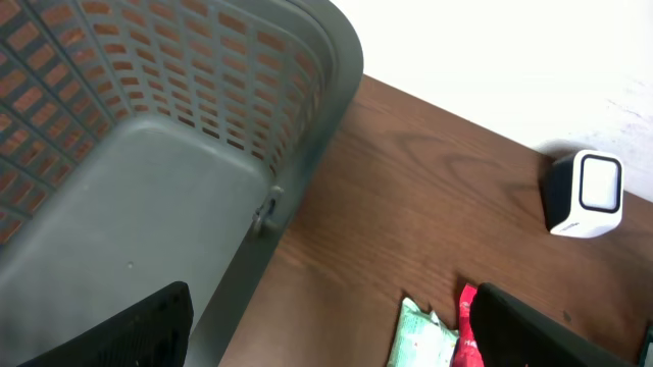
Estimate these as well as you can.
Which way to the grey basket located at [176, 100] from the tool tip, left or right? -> Left
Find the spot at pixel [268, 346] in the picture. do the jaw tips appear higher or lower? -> Higher
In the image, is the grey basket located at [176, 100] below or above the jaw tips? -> Above
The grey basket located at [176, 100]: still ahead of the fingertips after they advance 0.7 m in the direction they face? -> No
